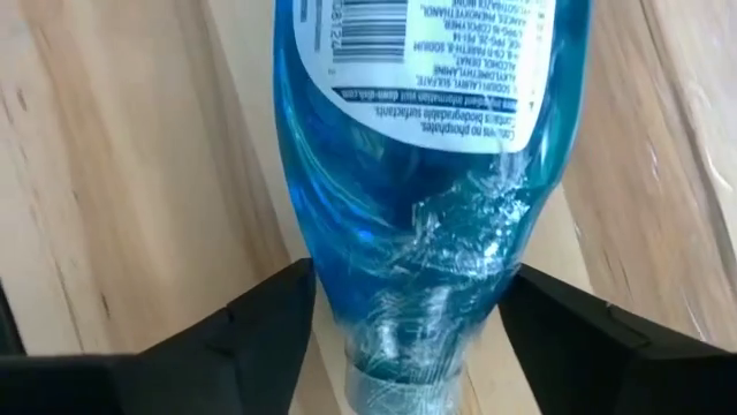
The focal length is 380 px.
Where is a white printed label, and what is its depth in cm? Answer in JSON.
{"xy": [428, 67], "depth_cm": 6.8}
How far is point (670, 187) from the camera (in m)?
0.114
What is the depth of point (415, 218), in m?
0.075
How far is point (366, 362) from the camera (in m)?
0.083
